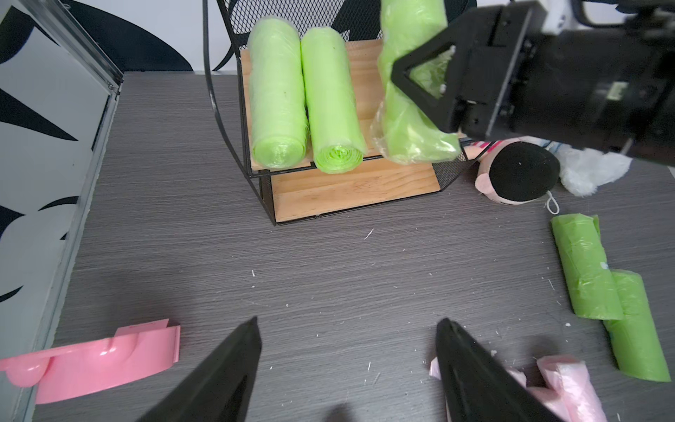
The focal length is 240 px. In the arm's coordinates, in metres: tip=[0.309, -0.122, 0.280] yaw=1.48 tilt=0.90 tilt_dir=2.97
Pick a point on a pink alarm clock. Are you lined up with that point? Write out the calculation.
Pink alarm clock: at (90, 365)
Spot straight below the gripper: (325, 323)
Error right in the image ~ -0.208 m
Error up in the image ~ -0.029 m
Image right, in the arm's axes = (cos(yaw), sin(yaw)) = (cos(1.48), sin(1.48)) = (0.091, 0.996)
Image up, in the arm's axes = (-sin(yaw), cos(yaw)) = (-0.996, 0.091)
Move = error right * image right + error up * image up = -0.208 * (0.091, 0.996) + (-0.029) * (-0.996, 0.091) = (0.010, -0.210) m
Goal = tip + move = (0.309, -0.122) + (0.010, -0.210) = (0.319, -0.332) m
Distance to move = sqrt(0.010**2 + (-0.210)**2) = 0.210 m
Lined up (within 0.02 m)? 0.210 >= 0.02, so no
